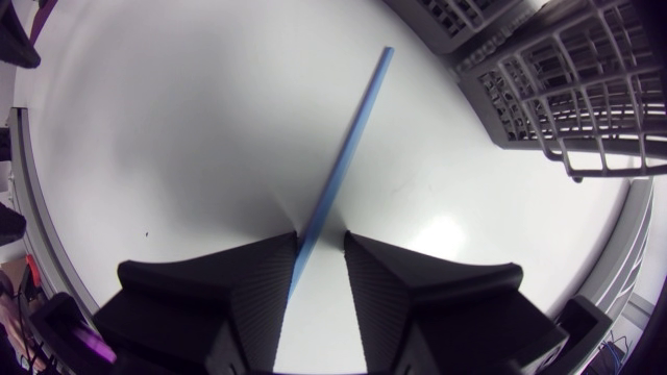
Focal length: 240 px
Q1. For this image, is the blue stick @ <354, 135> less than 23 centimeters away from the camera?
A1. yes

Q2. Under 6 centimeters from the camera, the spot at <312, 193>?
A2. no

Q3. What depth would a depth sensor at the camera report for the spot at <270, 272> in cm? Leave out the unit.
A3. 6.6

